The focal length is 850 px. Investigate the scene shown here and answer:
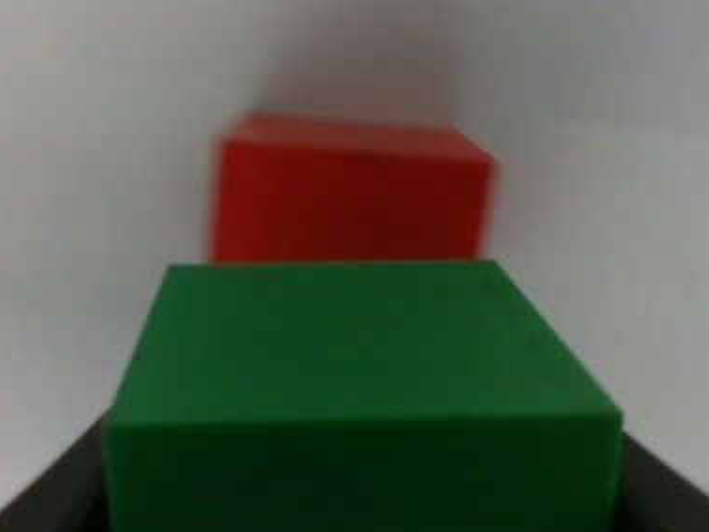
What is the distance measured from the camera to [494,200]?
0.202 metres

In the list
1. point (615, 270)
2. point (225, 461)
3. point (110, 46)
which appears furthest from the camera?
point (615, 270)

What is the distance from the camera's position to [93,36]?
0.183 m

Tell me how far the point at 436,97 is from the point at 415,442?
118 mm

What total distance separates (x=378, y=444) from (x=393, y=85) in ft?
0.383

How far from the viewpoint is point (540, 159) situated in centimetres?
20.0

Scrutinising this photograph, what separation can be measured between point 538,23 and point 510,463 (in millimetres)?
127

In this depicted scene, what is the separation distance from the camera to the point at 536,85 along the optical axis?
0.644 ft

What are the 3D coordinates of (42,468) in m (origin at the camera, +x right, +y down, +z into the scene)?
(-0.078, 0.051, 0.210)

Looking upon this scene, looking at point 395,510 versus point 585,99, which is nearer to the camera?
point 395,510

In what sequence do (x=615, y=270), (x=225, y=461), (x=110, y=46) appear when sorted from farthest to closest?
(x=615, y=270)
(x=110, y=46)
(x=225, y=461)

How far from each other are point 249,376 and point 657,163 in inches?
5.36

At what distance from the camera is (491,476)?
94 millimetres

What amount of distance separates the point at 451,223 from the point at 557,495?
7.3 centimetres

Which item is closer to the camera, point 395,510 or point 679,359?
point 395,510

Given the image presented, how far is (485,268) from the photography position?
142mm

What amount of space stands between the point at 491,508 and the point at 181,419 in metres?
0.035

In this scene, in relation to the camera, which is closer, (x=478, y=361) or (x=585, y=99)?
(x=478, y=361)

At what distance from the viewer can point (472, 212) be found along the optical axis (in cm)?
16.1

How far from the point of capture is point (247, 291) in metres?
0.129

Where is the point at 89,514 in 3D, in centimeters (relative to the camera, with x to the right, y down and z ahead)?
(-2.8, 2.6, 8.8)

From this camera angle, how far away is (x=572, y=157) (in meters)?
0.201

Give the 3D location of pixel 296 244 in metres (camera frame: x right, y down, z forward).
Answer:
(-0.011, -0.004, 0.159)
